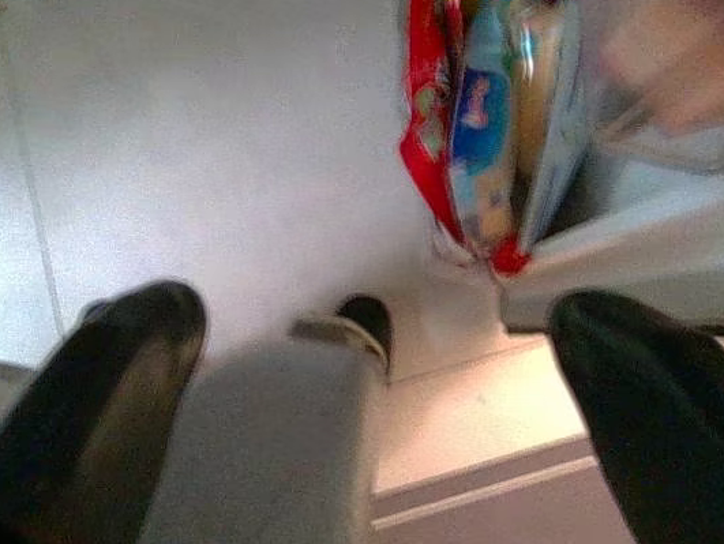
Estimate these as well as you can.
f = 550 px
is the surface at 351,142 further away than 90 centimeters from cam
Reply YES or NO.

NO.

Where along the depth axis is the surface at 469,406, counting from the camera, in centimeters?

The depth is 65.8 centimeters.

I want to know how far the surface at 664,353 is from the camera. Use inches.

Roughly 3.0 inches.

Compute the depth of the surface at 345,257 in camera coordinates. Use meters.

Roughly 0.665 meters from the viewpoint.

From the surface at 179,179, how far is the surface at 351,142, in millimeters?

217 millimeters

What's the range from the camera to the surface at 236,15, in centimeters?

68.3 centimeters.

